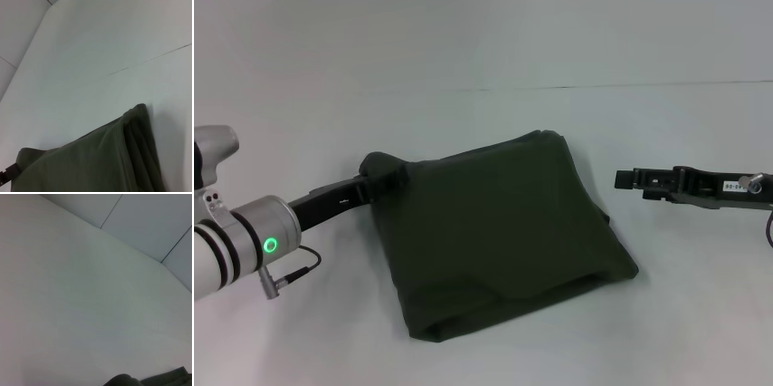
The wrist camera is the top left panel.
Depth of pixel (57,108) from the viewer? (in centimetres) 53.9
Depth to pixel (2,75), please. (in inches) 37.0
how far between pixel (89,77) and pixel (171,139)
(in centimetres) 26.4
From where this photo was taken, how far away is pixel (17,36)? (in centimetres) 101.7
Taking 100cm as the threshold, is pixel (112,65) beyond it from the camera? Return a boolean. false
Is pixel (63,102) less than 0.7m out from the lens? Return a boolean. true
